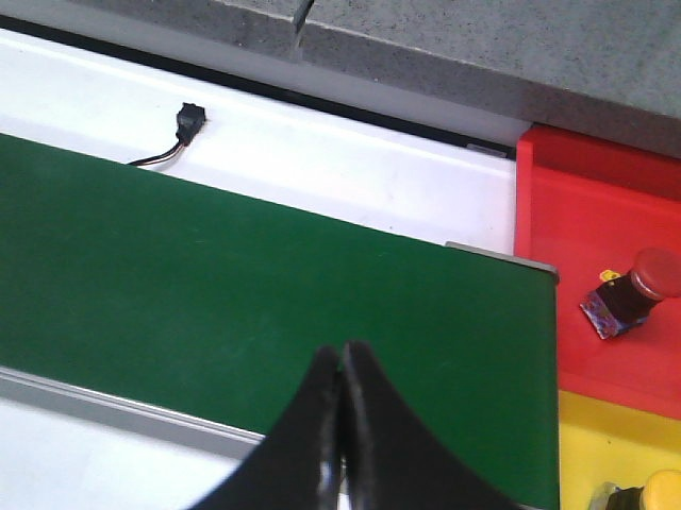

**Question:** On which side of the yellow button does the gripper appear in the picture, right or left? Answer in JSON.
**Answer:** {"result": "left"}

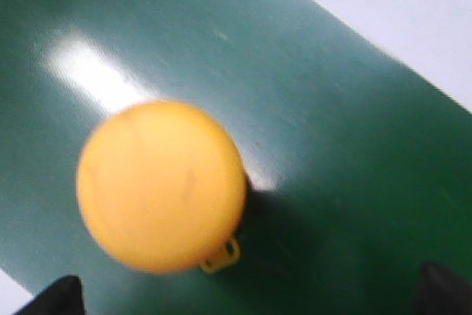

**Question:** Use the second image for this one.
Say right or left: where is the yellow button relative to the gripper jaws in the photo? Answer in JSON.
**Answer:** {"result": "left"}

